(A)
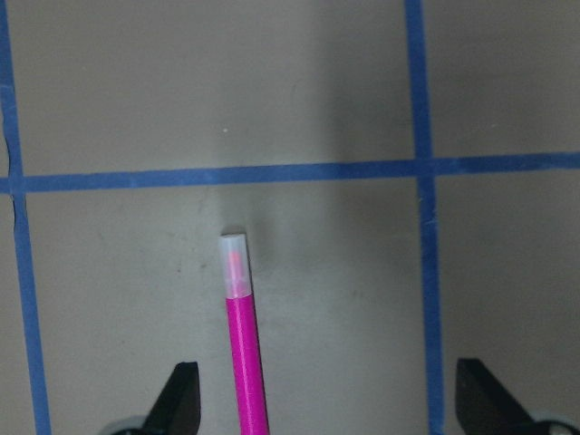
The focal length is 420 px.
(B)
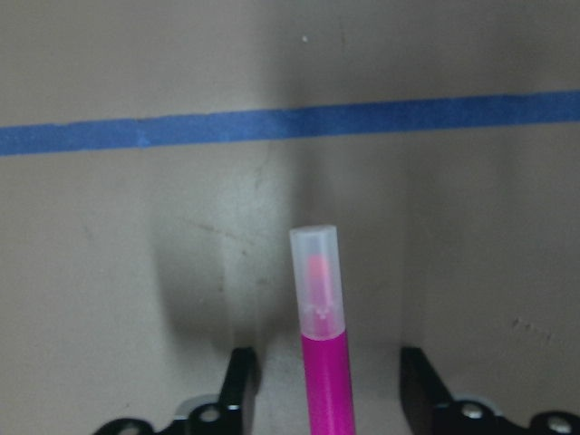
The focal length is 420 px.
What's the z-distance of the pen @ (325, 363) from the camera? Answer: Roughly 14.4 cm.
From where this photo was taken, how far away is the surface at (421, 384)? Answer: Depth: 12.8 cm.
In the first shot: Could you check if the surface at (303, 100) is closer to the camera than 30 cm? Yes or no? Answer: yes
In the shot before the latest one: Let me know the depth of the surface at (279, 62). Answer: Maybe 22.6 cm.
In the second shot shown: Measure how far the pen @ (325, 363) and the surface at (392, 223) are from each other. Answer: I'd say 5.3 cm.
